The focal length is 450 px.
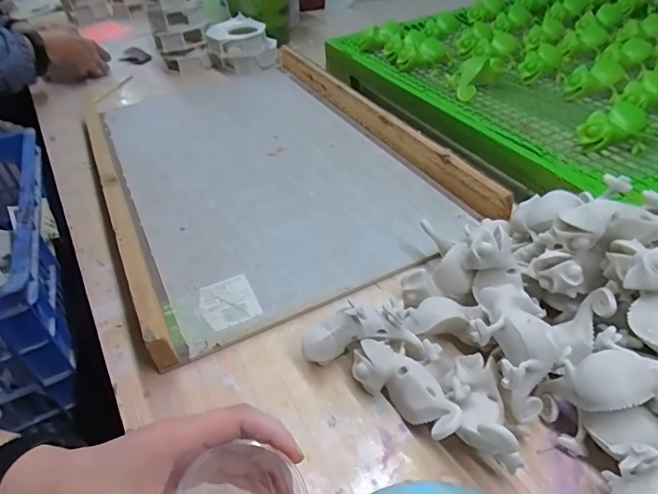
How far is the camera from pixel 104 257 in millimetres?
513

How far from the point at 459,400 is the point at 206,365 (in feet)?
0.705

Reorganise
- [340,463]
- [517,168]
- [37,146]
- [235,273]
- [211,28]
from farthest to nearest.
[211,28] > [37,146] > [517,168] > [235,273] > [340,463]

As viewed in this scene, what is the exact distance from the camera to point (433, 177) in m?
0.585

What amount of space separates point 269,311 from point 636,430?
0.961 feet

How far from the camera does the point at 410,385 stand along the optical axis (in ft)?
1.121

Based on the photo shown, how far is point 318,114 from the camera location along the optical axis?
0.750m

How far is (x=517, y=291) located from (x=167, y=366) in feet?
0.984

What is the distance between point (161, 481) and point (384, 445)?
176 mm

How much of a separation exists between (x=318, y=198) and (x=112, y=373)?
31.0 cm

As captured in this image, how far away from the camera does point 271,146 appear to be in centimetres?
67.3

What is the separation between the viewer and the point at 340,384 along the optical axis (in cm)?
37.8

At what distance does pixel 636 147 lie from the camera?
0.508 m

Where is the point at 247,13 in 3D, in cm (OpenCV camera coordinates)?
(-18.0, -51.3, 96.9)

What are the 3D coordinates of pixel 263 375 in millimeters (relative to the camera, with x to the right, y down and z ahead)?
(-58, 113, 387)

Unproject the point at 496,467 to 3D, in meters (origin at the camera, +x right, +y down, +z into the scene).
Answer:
(0.118, 0.156, 0.325)

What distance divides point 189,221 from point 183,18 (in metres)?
0.598

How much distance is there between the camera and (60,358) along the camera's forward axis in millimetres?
547

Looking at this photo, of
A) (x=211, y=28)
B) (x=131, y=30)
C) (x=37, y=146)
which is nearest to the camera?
(x=37, y=146)

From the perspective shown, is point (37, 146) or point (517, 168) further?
point (37, 146)

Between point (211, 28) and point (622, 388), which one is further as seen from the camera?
point (211, 28)

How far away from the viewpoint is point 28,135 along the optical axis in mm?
790
